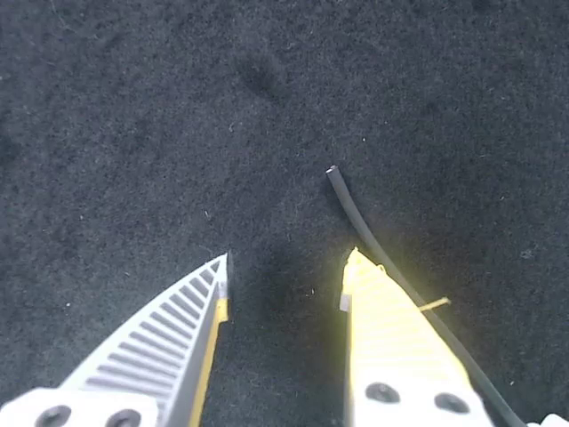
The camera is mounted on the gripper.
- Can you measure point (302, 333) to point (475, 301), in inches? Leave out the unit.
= 2.7
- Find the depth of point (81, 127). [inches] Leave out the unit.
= 5.6
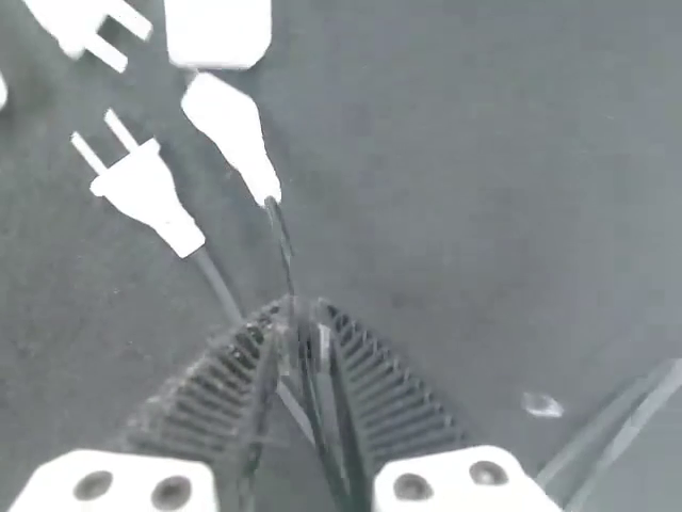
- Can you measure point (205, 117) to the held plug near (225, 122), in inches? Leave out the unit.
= 0.3
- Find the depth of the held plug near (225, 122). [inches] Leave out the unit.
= 7.1
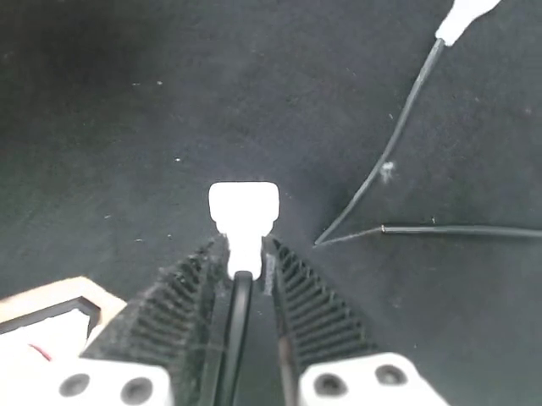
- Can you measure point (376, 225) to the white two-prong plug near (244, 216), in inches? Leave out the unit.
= 4.7
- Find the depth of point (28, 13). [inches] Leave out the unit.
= 6.9
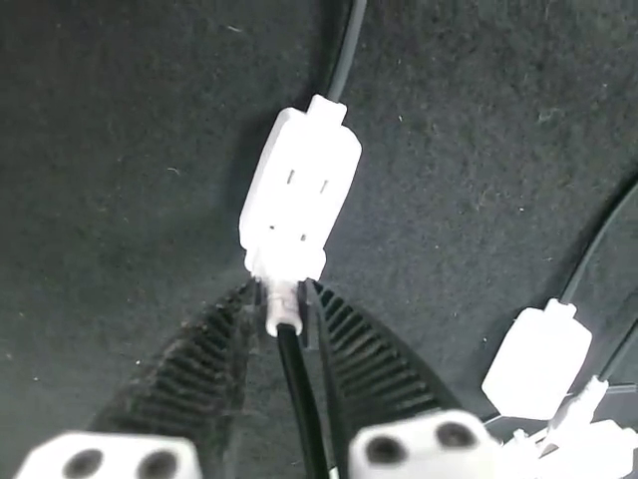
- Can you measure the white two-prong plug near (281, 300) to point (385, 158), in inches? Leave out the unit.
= 2.8
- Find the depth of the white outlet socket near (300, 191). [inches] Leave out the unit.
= 5.7
